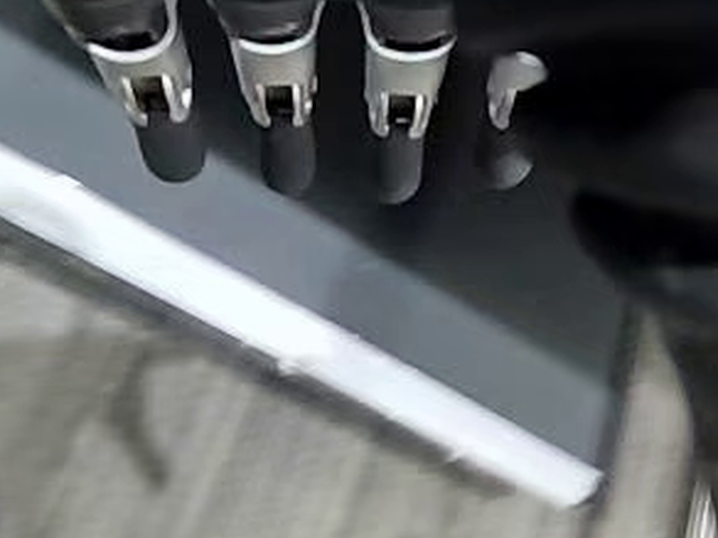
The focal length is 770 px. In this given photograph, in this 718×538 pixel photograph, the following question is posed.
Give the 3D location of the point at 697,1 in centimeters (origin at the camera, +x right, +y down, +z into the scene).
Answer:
(2.1, -1.7, 4.6)

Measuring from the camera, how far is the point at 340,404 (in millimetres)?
681

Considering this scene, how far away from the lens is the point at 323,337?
1.667 feet

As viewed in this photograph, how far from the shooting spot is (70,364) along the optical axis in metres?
0.586

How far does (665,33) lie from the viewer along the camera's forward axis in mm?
49

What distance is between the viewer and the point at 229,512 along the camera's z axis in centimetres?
62.3

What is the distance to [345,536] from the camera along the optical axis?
2.184 feet

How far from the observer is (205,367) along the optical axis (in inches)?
24.82

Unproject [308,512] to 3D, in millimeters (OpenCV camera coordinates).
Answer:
(-42, 204, 653)

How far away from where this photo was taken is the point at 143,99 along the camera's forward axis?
0.160 meters

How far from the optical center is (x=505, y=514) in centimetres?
74.3
